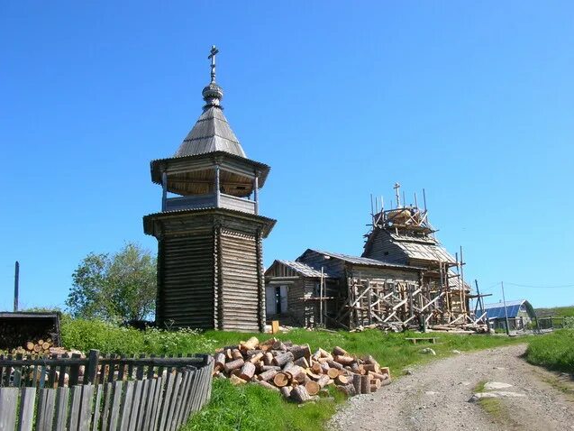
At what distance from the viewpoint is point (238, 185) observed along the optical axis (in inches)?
1047

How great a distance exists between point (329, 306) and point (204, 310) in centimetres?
1332

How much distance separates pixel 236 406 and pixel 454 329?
28.8 meters

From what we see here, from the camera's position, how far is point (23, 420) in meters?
3.73

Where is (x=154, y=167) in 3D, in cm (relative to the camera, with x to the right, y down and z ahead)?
(-596, -217, 2407)

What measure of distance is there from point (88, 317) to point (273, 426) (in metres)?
40.5

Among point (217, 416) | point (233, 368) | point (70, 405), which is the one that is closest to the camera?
point (70, 405)

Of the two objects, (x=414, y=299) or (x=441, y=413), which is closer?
(x=441, y=413)

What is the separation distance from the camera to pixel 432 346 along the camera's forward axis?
23557mm

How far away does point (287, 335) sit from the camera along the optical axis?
20484 millimetres

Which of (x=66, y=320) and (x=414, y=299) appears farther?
(x=414, y=299)

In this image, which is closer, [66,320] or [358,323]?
[66,320]

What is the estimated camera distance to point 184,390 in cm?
692

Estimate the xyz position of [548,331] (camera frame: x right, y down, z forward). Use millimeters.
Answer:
(19166, 8495, 39203)

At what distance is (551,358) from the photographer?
1752 cm

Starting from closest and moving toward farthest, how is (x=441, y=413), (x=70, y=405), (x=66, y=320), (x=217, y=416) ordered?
1. (x=70, y=405)
2. (x=217, y=416)
3. (x=441, y=413)
4. (x=66, y=320)

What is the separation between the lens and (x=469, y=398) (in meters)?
12.4

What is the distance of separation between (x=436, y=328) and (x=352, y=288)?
19.6ft

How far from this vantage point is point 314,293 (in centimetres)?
3262

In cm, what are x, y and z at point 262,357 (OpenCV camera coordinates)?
(-63, 369, 1388)

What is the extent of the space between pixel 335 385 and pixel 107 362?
6.10 m

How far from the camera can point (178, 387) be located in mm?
6712

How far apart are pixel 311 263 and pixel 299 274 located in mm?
4078
